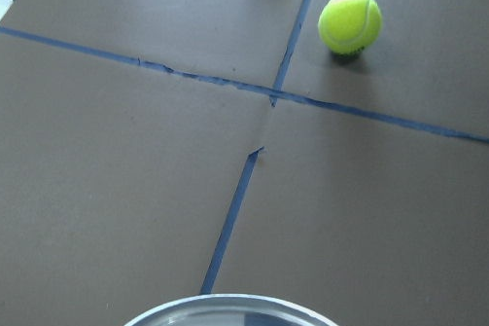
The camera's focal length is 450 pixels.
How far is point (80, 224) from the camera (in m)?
0.477
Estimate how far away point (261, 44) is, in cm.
57.6
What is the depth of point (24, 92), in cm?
57.1
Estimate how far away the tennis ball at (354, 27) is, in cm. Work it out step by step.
Actual span ≈ 7.0 cm
Edges: (328, 1), (371, 44)
Apparent span = √((371 - 328)² + (44 - 1)²) = 61 px
Distance from the camera = focal length × actual span / apparent span = 450 × 7.0 / 61 = 51.6 cm
